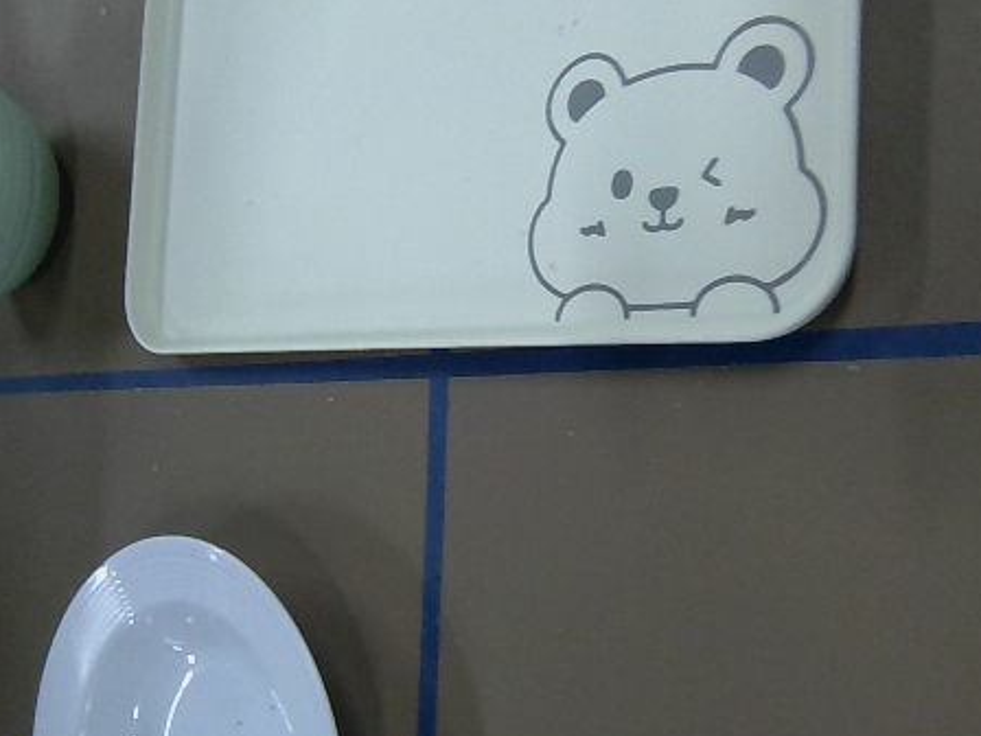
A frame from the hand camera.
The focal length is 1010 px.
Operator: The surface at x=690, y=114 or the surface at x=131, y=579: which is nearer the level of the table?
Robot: the surface at x=690, y=114
